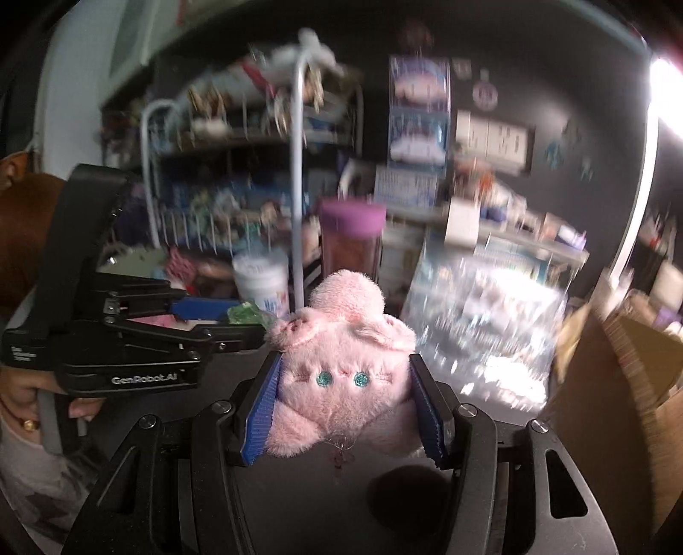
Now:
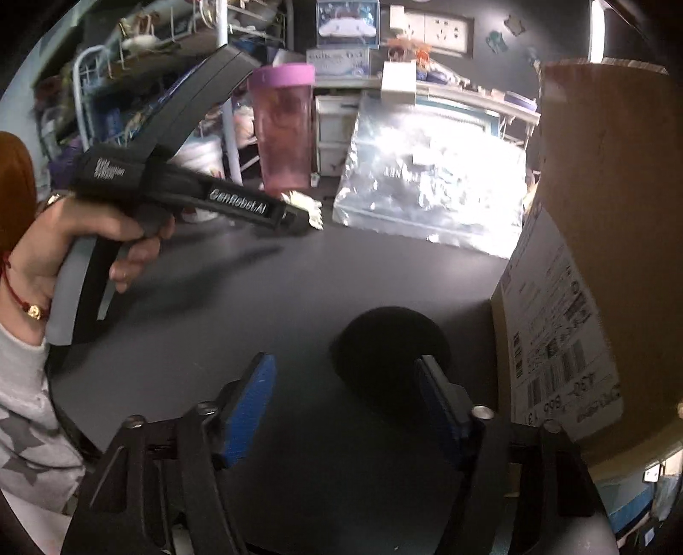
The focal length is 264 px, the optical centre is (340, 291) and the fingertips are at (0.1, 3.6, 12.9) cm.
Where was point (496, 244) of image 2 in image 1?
[523, 395]
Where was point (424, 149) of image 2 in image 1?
[474, 301]
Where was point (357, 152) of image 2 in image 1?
[415, 297]
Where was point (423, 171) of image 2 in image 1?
[469, 323]
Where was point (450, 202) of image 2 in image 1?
[489, 354]
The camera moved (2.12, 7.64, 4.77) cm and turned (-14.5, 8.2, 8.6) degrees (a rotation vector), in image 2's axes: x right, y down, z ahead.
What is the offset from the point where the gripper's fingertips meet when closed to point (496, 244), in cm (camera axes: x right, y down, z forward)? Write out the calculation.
Match in image 1: (523, 395)
Lens distortion: too large to triangulate
Estimated depth ≈ 24.4 cm
Right of the camera ≈ 16.7 cm
Down from the camera ≈ -5.0 cm
From the fingertips = (right, down, depth) − fingertips = (16.7, -5.0, 24.4) − (0.1, 3.6, 12.9) = (16.6, -8.6, 11.5) cm
Between the fingers? no
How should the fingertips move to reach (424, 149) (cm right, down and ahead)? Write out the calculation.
Match in image 1: (474, 301)
Lens distortion: too large to triangulate
Estimated depth ≈ 26.2 cm
Right of the camera ≈ 9.7 cm
Down from the camera ≈ -16.4 cm
From the fingertips = (right, down, depth) − fingertips = (9.7, -16.4, 26.2) − (0.1, 3.6, 12.9) = (9.6, -20.0, 13.3) cm
Between the fingers? no
